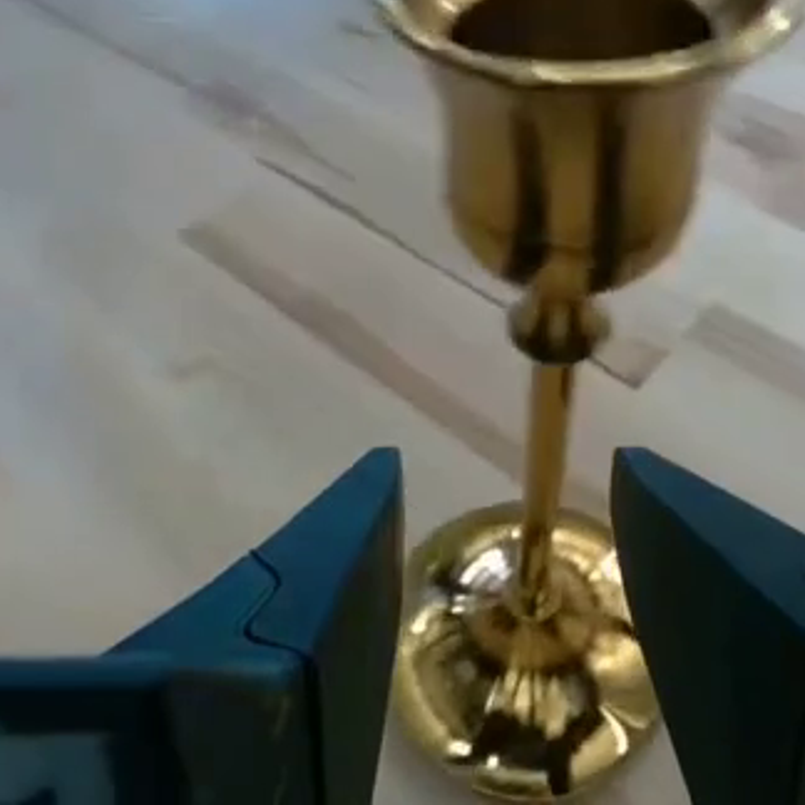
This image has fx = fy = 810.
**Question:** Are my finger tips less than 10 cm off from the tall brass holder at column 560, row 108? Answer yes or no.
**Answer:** Yes.

